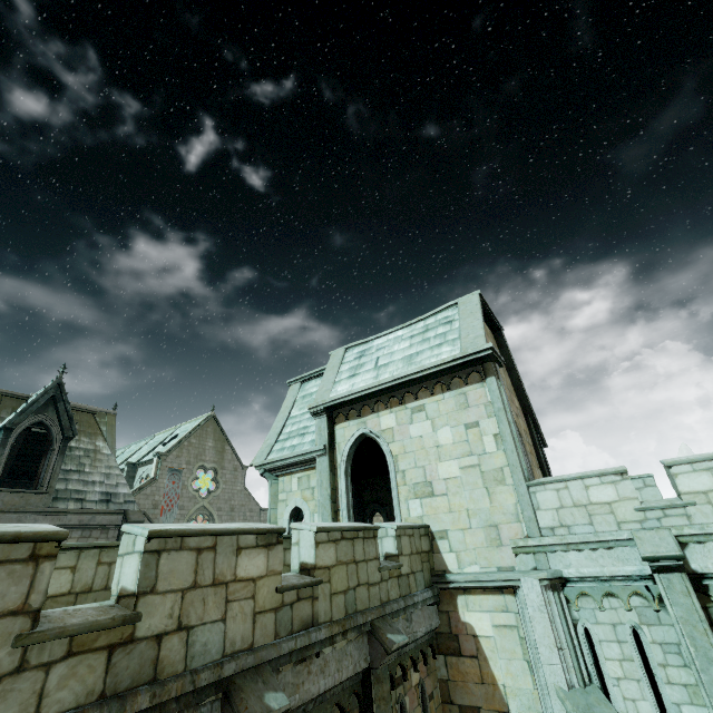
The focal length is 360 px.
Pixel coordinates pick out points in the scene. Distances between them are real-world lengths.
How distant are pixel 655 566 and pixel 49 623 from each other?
9530mm

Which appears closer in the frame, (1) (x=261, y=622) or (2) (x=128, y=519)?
(1) (x=261, y=622)

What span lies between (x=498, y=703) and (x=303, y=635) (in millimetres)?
5941

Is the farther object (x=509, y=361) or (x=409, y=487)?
(x=509, y=361)

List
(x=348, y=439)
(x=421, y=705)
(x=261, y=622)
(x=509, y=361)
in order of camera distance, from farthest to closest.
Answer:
(x=509, y=361), (x=348, y=439), (x=421, y=705), (x=261, y=622)

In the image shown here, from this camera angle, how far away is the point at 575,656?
745 centimetres

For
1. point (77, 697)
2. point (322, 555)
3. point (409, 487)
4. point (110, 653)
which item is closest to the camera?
point (77, 697)

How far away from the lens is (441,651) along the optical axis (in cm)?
887

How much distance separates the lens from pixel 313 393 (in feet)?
53.6

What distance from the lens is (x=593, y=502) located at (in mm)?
8211

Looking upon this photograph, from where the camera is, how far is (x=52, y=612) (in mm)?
3600

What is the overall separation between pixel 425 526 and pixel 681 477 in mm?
5870

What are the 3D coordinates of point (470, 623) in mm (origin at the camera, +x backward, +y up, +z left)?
(-8727, -6531, -2795)

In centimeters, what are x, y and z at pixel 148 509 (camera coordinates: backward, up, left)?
(-3512, -1509, 2047)

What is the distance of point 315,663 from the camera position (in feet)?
17.9

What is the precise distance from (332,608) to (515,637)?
4.99 meters

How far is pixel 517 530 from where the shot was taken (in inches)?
348

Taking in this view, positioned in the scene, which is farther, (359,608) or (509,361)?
(509,361)

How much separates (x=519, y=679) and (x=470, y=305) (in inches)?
389

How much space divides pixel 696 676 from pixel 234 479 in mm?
44626

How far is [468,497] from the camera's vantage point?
32.0 ft

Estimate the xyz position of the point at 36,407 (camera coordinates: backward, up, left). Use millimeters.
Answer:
(-17688, -2515, 15891)

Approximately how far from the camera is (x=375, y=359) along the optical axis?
13328mm
